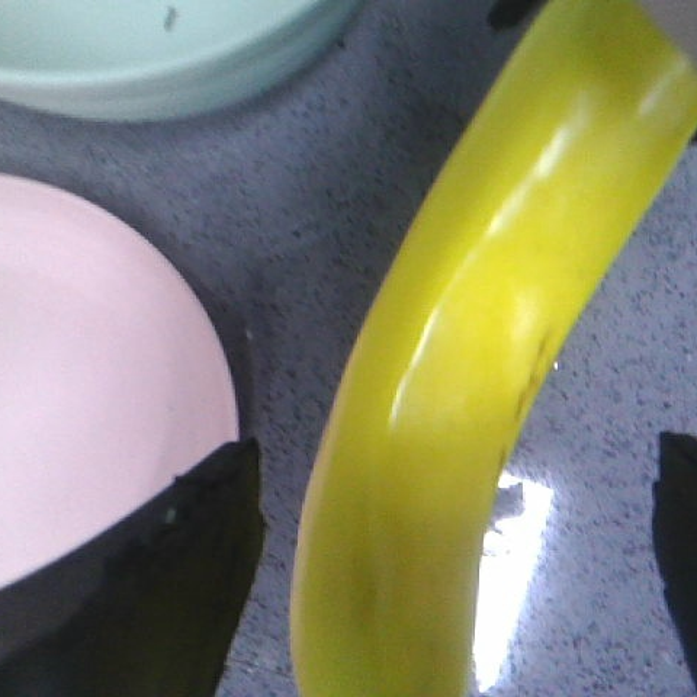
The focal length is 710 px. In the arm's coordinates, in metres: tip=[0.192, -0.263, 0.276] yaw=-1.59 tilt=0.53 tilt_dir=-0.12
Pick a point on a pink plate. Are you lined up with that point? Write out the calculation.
Pink plate: pixel (112, 385)
Going straight down, the gripper lands at: (443, 508)
Offset right in the image ≈ -0.112 m
Offset up in the image ≈ 0.028 m
Image right, in the arm's axes = (cos(yaw), sin(yaw)) = (cos(-1.59), sin(-1.59)) = (-0.019, -1.000)
Image up, in the arm's axes = (-sin(yaw), cos(yaw)) = (1.000, -0.019)
Move = offset right * image right + offset up * image up = -0.112 * (-0.019, -1.000) + 0.028 * (1.000, -0.019) = (0.030, 0.111) m
New position = tip + move = (0.192, -0.263) + (0.030, 0.111) = (0.222, -0.152) m
Distance to move = sqrt(0.030^2 + 0.111^2) = 0.115 m
Lined up (within 0.02 m)? 0.115 >= 0.02, so no
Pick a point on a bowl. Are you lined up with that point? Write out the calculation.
Bowl: pixel (89, 58)
Going straight down, the gripper lands at: (443, 508)
Offset right in the image ≈ -0.128 m
Offset up in the image ≈ 0.148 m
Image right, in the arm's axes = (cos(yaw), sin(yaw)) = (cos(-1.59), sin(-1.59)) = (-0.019, -1.000)
Image up, in the arm's axes = (-sin(yaw), cos(yaw)) = (1.000, -0.019)
Move = offset right * image right + offset up * image up = -0.128 * (-0.019, -1.000) + 0.148 * (1.000, -0.019) = (0.150, 0.125) m
New position = tip + move = (0.192, -0.263) + (0.150, 0.125) = (0.342, -0.138) m
Distance to move = sqrt(0.150^2 + 0.125^2) = 0.195 m
Lined up (within 0.02 m)? 0.195 >= 0.02, so no
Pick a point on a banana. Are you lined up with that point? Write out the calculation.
Banana: pixel (580, 131)
Going straight down, the gripper lands at: (443, 508)
Offset right in the image ≈ 0.022 m
Offset up in the image ≈ 0.070 m
Image right, in the arm's axes = (cos(yaw), sin(yaw)) = (cos(-1.59), sin(-1.59)) = (-0.019, -1.000)
Image up, in the arm's axes = (-sin(yaw), cos(yaw)) = (1.000, -0.019)
Move = offset right * image right + offset up * image up = 0.022 * (-0.019, -1.000) + 0.070 * (1.000, -0.019) = (0.070, -0.023) m
New position = tip + move = (0.192, -0.263) + (0.070, -0.023) = (0.262, -0.286) m
Distance to move = sqrt(0.070^2 + (-0.023)^2) = 0.074 m
Lined up (within 0.02 m)? 0.074 >= 0.02, so no
